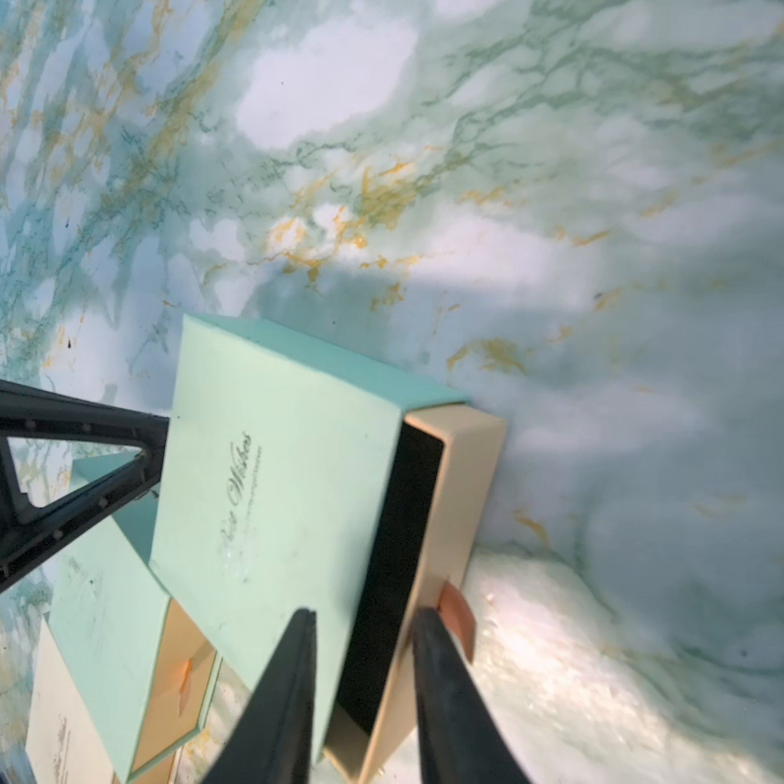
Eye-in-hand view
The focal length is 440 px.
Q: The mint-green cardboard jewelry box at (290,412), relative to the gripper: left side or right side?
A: left
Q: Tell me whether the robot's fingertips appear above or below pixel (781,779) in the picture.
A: above
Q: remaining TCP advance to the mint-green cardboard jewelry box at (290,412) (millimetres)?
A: around 36 millimetres
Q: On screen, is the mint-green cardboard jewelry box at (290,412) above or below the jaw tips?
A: above
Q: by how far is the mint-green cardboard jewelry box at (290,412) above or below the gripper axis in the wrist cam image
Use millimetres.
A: 31 millimetres up
